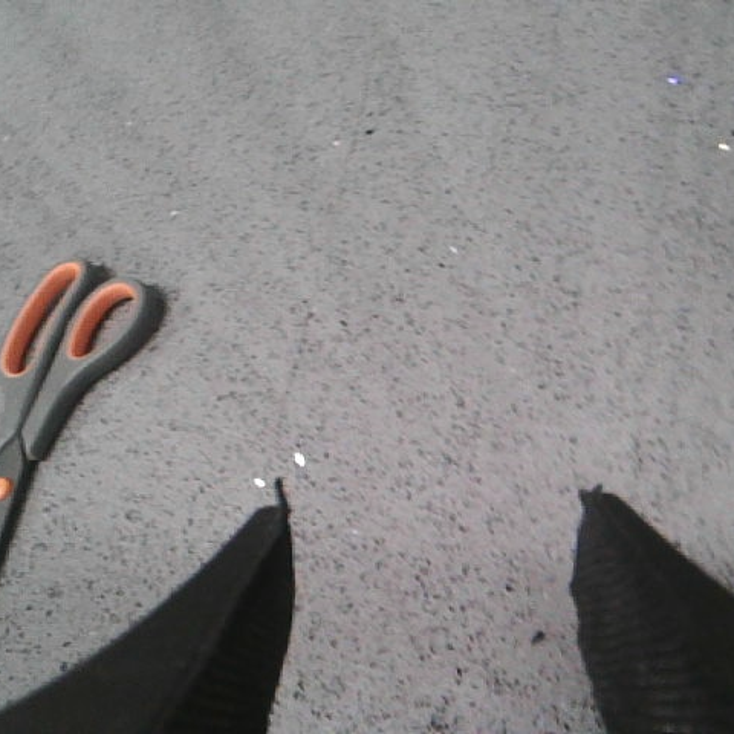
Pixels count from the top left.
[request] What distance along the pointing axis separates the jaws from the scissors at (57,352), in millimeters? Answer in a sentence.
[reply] The remaining forward travel before the fingers are even with the scissors at (57,352) is 235 mm.
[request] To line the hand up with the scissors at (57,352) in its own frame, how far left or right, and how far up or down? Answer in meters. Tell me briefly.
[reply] Go 0.176 m to the left and 0.054 m down.
